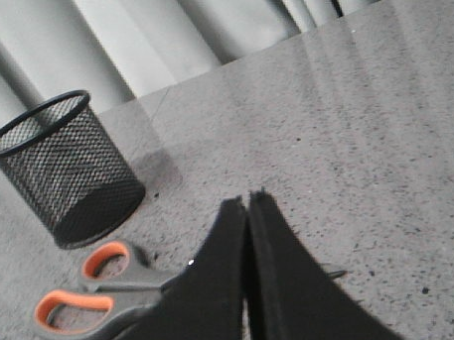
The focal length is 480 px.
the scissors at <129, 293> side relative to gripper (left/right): Left.
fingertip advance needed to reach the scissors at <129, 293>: 12.9 cm.
